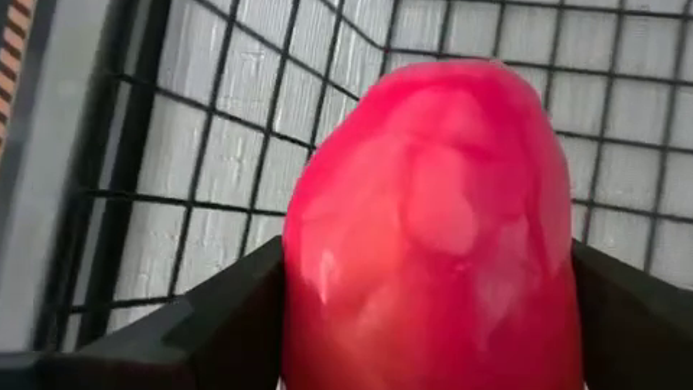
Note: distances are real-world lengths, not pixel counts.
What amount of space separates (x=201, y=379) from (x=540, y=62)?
0.187 metres

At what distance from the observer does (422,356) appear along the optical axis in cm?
7.6

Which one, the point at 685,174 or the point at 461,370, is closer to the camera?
the point at 461,370

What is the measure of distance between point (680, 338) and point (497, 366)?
27mm

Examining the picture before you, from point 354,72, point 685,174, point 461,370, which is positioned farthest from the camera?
point 354,72

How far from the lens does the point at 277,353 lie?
0.094m

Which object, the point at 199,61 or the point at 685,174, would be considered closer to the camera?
the point at 685,174

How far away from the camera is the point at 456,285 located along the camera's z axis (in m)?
0.075

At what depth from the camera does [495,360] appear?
76mm

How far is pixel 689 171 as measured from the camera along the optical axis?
6.94 inches

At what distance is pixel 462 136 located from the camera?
0.267 ft

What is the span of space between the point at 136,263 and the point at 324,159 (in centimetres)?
19.0

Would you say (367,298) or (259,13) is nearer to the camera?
(367,298)

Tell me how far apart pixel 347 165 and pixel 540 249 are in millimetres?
38

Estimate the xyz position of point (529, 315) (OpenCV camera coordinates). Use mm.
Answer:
(31, 20, 77)

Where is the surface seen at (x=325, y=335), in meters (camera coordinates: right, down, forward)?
(-0.003, 0.024, 0.082)

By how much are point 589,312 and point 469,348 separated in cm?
2.8

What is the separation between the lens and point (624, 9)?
7.34 inches

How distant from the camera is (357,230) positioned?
0.268 feet

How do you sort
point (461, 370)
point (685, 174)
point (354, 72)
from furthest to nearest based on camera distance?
point (354, 72), point (685, 174), point (461, 370)

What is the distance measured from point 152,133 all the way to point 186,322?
203mm

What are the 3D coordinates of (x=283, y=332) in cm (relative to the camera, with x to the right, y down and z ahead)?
(-1.2, 2.6, 9.0)

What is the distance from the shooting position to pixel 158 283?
0.242 meters
